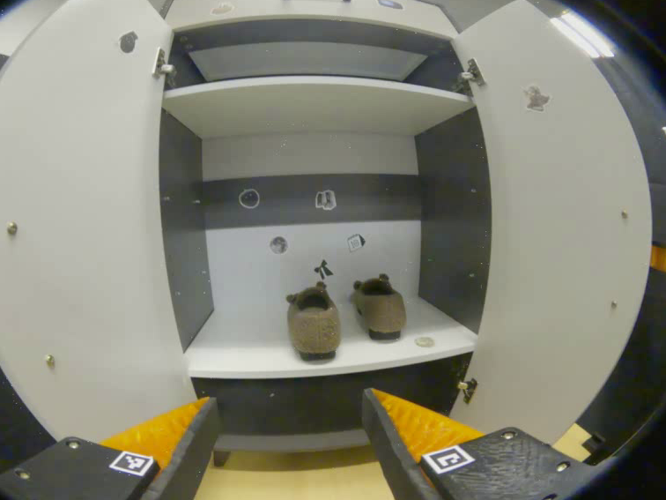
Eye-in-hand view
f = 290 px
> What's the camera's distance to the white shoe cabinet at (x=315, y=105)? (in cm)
42.5
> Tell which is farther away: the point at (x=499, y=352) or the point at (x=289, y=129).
point at (x=289, y=129)
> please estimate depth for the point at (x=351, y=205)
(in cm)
64.3
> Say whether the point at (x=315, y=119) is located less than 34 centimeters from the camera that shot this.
No.
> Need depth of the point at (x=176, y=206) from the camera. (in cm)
40.7
